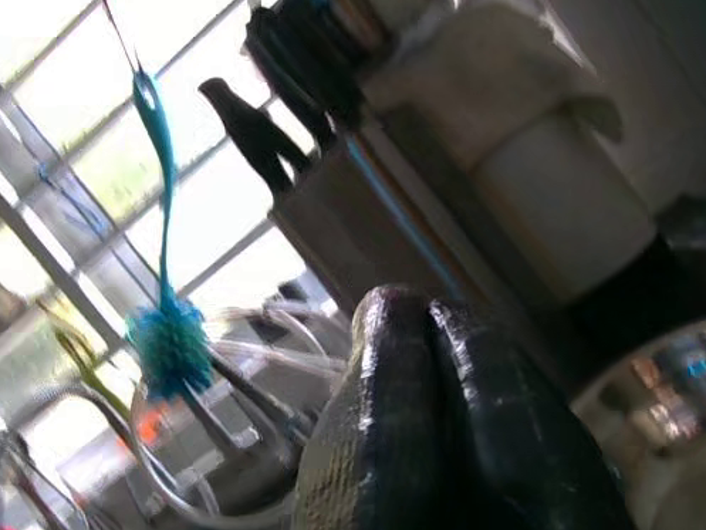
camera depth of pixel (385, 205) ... 350 millimeters
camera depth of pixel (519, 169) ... 438 millimeters
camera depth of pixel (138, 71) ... 616 millimeters
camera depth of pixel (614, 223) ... 443 millimeters
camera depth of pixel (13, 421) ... 736 millimeters
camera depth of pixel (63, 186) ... 712 millimeters
